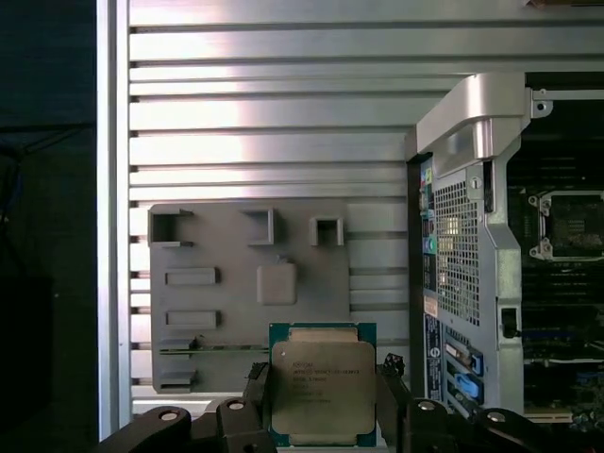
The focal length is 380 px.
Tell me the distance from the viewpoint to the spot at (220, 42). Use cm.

The spot at (220, 42) sits about 42.1 centimeters away.

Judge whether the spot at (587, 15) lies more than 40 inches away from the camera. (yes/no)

No.

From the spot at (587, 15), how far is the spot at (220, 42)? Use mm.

I'd say 418 millimeters.

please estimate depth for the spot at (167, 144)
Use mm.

Its depth is about 421 millimeters.

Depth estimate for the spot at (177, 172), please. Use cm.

The depth is 42.0 centimeters.

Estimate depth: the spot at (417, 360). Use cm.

Close to 39.9 centimeters.

